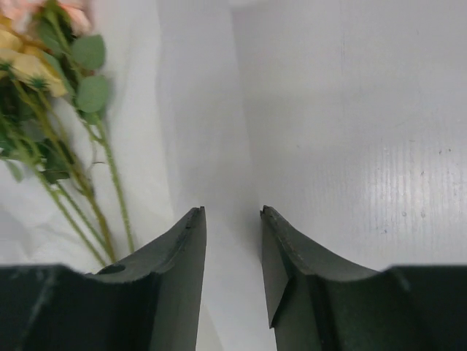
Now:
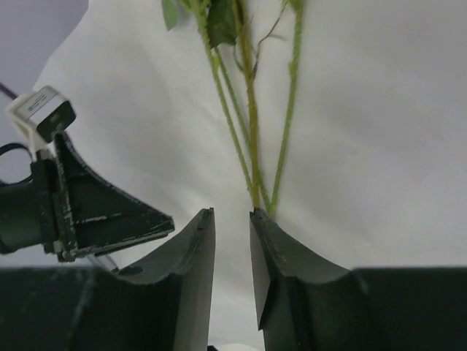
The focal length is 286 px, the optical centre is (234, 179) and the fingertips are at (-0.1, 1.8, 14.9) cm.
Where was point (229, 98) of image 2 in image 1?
[79, 217]
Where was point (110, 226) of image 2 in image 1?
out of view
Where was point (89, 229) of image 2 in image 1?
out of view
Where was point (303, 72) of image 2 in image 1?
[123, 180]
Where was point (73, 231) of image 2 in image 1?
out of view
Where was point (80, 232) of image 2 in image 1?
out of view
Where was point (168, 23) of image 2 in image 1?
[17, 178]
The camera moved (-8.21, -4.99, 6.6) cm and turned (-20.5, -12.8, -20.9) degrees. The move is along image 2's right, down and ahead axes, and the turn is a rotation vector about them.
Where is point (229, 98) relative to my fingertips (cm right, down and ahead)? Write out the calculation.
Same point in image 1: (79, 217)
Lens distortion: small
Corrected for the turn = (79, 217) rotated by (20.5, 12.8, 20.9) degrees = (163, 71)
Parallax in x = 163 - 229 = -66 px
Pixels from centre = 163 - 234 = -71 px
Depth = (focal length × move right - pixels from centre × move ahead) / parallax = (286 × (-8.21) - (-71) × 6.6) / (-66) = (-2348.06 - (-468.6)) / (-66) = -1879.46 / (-66) = 28.5 cm
Right of the camera = (x - centre x) × depth / focal length = (229 - 234) × 28.5 / 286 = -0.5 cm
Down from the camera = (y - centre y) × depth / focal length = (98 - 179) × 28.5 / 286 = -8.1 cm
Offset = (right, down, depth) - fingertips = (-0.5, -8.1, 28.5) - (-0.1, 1.8, 14.9) = (-0.4, -9.9, 13.6) cm
Between the fingers? no
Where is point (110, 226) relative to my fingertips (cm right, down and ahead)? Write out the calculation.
Same point in image 1: out of view, so can't triangulate
Estimated depth ≈ 23.2 cm
Right of the camera = (x - centre x) × depth / focal length = (110 - 234) × 23.2 / 286 = -10.1 cm
Down from the camera = (y - centre y) × depth / focal length = (226 - 179) × 23.2 / 286 = 3.8 cm
Offset = (right, down, depth) - fingertips = (-10.1, 3.8, 23.2) - (-0.1, 1.8, 14.9) = (-10.0, 2.0, 8.3) cm
Between the fingers? no
